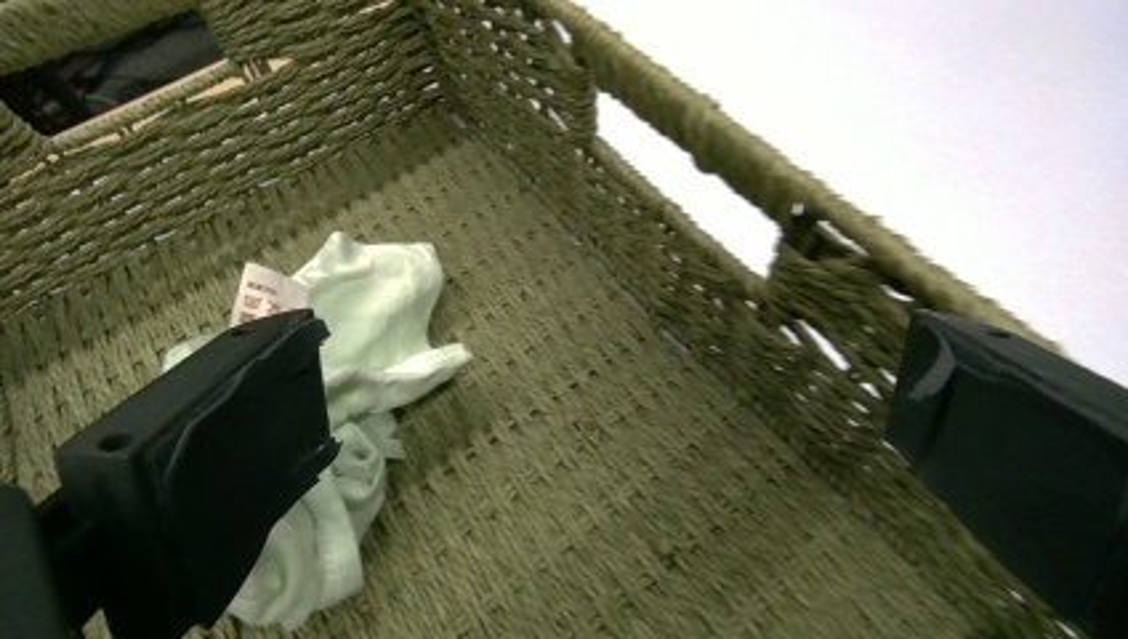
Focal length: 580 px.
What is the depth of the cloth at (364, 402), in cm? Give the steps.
Real span ≈ 12.8 cm
Edge pixels: (325, 605), (395, 244)
Span in the image = √((395 − 325)² + (605 − 244)²) = 368 px
Distance = focal length × real span / span in the image = 580 × 12.8 / 368 = 20.2 cm
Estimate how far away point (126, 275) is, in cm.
28.0
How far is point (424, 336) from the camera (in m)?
0.240
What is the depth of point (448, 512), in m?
0.208
